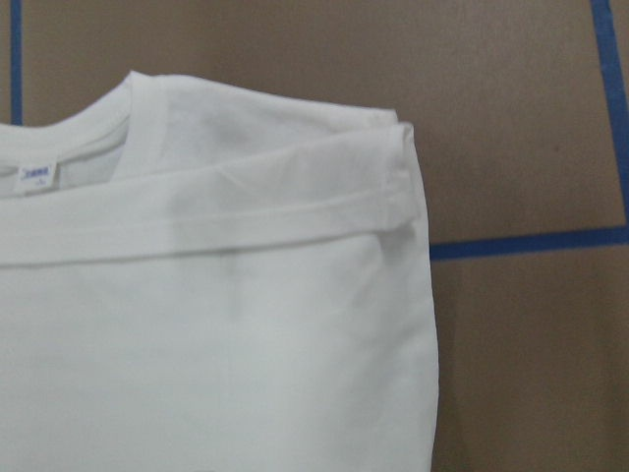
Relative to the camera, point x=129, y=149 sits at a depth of 30.9 cm.
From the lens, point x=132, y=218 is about 30.3 cm away.
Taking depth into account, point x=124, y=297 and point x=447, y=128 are 22.9 cm apart.
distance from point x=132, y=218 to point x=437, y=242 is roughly 19.7 cm
